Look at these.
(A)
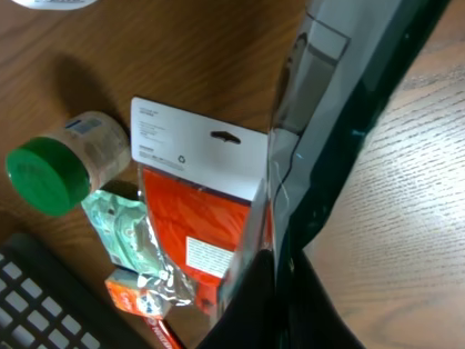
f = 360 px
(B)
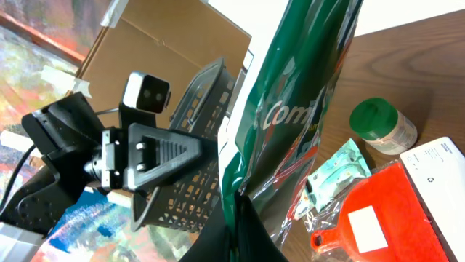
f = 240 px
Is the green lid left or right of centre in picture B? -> Right.
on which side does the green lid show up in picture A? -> Left.
